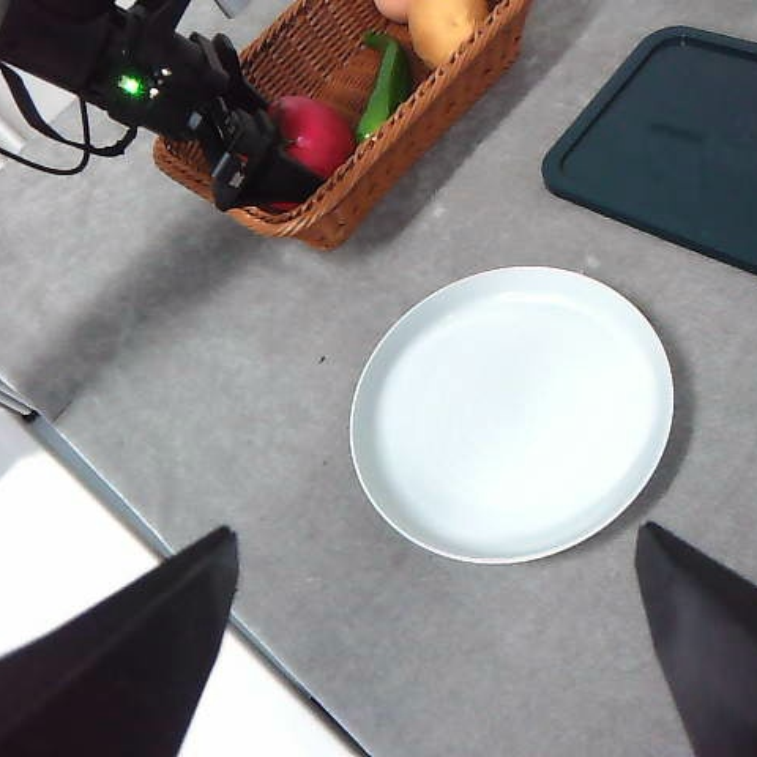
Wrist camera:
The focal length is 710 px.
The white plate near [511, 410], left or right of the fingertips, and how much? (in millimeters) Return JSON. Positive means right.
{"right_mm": 43}
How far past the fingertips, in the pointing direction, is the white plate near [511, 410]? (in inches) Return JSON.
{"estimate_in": 10.7}
